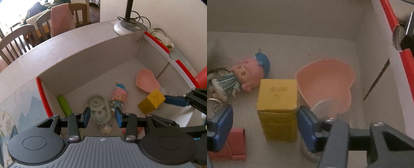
### Along the viewing direction, how far away is the yellow block at (x=278, y=108) (inches)?
6.4 inches

### Is it the spot at pixel (x=256, y=43) or the spot at pixel (x=217, y=73) that's closer to the camera?
the spot at pixel (x=217, y=73)

### Estimate depth: the spot at pixel (x=237, y=151). In inches, please.
7.8 inches

### Which is the far one, the spot at pixel (x=364, y=135) or the spot at pixel (x=270, y=48)?
the spot at pixel (x=270, y=48)

### For the spot at pixel (x=337, y=125) and the spot at pixel (x=237, y=10), which is farther from the camera?
the spot at pixel (x=237, y=10)

